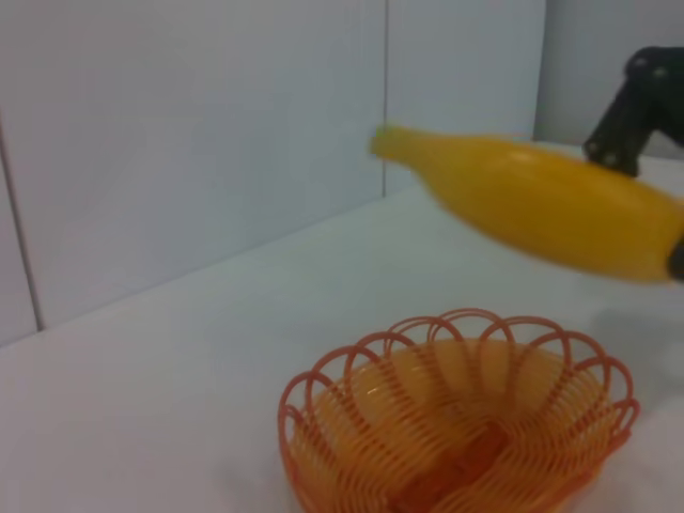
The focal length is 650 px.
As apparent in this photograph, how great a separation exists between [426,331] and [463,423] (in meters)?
0.107

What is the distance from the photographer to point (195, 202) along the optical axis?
51.4 cm

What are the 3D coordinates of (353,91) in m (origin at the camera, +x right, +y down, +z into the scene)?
(0.018, -0.162, 0.627)

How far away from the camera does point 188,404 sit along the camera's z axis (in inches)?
14.64

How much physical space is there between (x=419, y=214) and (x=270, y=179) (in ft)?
0.573

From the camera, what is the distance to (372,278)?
0.525 meters

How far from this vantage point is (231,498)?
0.995 feet

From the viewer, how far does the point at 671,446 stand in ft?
1.086

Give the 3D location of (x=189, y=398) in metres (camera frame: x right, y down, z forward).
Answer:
(-0.084, 0.080, 0.377)

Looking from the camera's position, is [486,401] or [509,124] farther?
[509,124]

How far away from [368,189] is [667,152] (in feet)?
1.516

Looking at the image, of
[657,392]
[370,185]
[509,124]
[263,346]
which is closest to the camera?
[657,392]

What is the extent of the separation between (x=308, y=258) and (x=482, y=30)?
40.0 centimetres

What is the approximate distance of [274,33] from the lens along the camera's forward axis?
0.533m

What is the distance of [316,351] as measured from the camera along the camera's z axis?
1.387 feet

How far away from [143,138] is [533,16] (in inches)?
24.50

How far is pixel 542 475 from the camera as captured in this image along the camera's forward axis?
30.2 cm

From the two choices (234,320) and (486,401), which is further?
(234,320)

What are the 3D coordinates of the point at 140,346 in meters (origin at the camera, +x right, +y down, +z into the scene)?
(-0.128, 0.058, 0.432)

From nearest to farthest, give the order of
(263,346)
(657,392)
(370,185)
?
1. (657,392)
2. (263,346)
3. (370,185)

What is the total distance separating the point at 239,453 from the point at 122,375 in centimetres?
11.1

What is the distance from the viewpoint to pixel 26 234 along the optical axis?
1.375ft

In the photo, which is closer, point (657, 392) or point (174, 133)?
point (657, 392)
